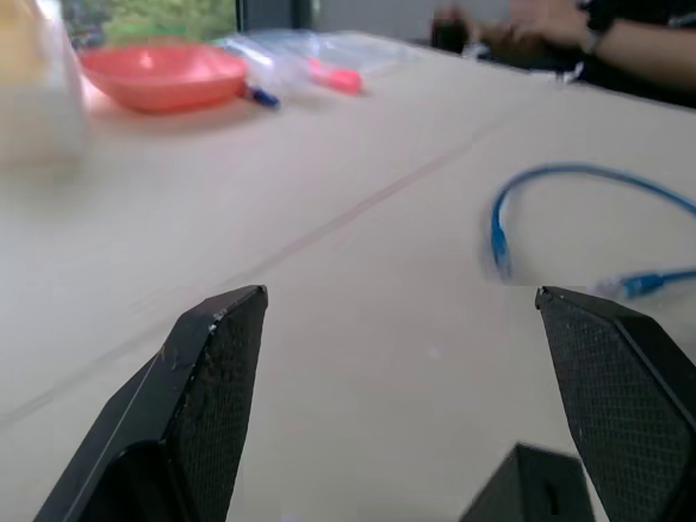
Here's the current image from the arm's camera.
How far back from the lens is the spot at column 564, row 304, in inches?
3.5 inches.
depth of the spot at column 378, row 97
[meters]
0.492 meters.
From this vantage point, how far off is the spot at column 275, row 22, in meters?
0.846 meters.
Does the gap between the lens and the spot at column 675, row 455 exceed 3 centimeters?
Yes.
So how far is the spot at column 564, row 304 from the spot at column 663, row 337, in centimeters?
2.1 centimeters.
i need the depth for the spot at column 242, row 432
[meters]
0.082 meters.
